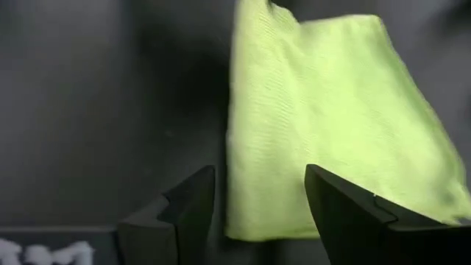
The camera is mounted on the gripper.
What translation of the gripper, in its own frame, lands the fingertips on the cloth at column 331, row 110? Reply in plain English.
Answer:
Getting the fingertips onto the cloth requires moving 5.0 cm to the right, 1.6 cm up and 5.5 cm forward.
